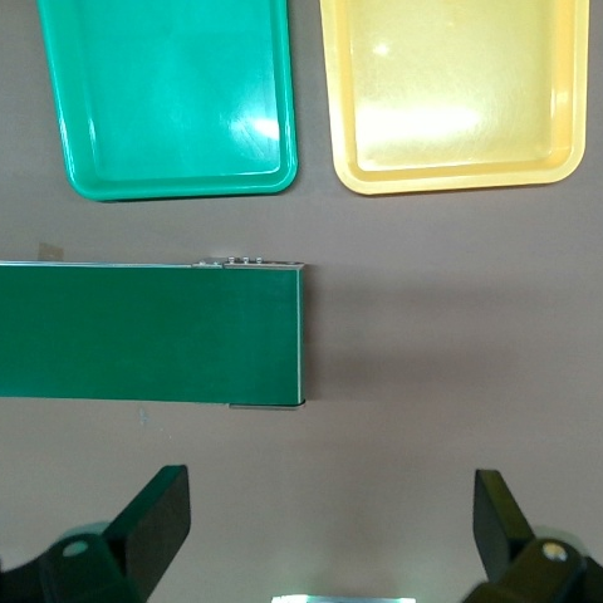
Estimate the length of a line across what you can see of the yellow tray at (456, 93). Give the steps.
True size ≈ 26.5 cm
Opposite edges: (329, 97), (584, 97)
Size in pixels = 584 − 329 = 255 px
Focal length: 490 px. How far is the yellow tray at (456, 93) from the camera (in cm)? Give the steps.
Distance = focal length × true size / size in pixels = 490 × 26.5 / 255 = 50.9 cm
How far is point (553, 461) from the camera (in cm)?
61.2
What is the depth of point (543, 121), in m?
0.526
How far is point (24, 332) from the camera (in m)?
0.516
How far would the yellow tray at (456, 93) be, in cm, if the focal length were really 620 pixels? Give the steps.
Distance = focal length × true size / size in pixels = 620 × 26.5 / 255 = 64.4 cm
